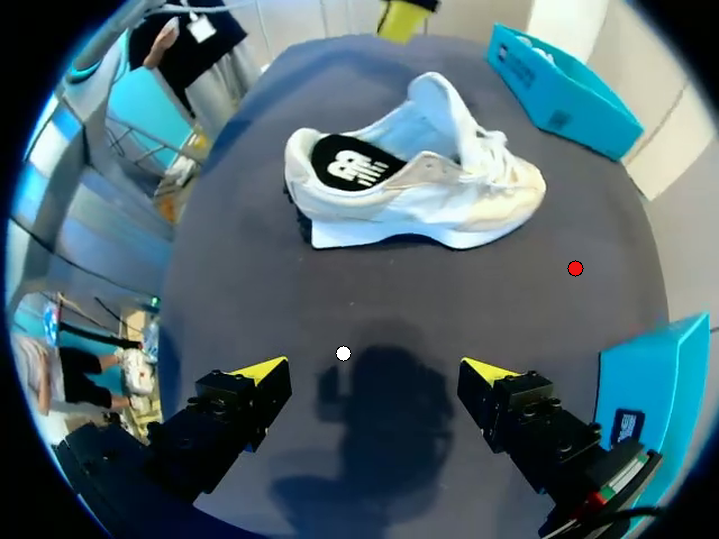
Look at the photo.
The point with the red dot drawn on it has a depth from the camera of 23.5 centimeters.
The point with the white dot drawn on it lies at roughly 22.9 centimeters from the camera.
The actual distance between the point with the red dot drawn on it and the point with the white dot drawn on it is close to 31.5 centimeters.
